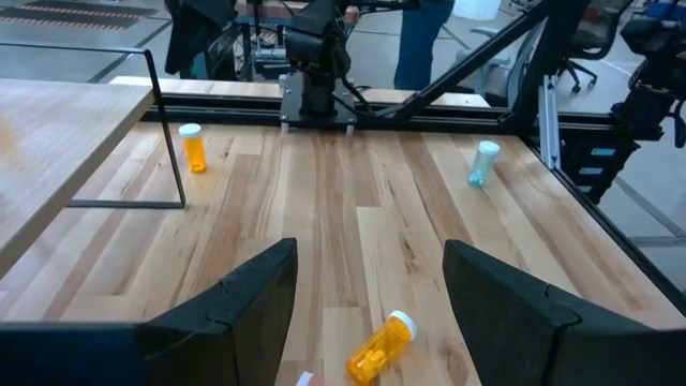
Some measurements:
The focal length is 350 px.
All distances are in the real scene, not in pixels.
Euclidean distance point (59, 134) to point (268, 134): 33.2 centimeters.
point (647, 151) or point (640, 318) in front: Point (640, 318).
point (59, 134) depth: 24.7 centimeters.
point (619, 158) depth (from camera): 66.3 centimeters.
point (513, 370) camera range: 7.2 centimeters.
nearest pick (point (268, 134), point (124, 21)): Point (268, 134).
